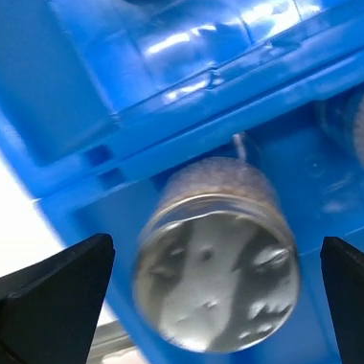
Is the fingertip distance to the silver-capped jar near (216, 290) shorter than 5.3 centimetres?
Yes.
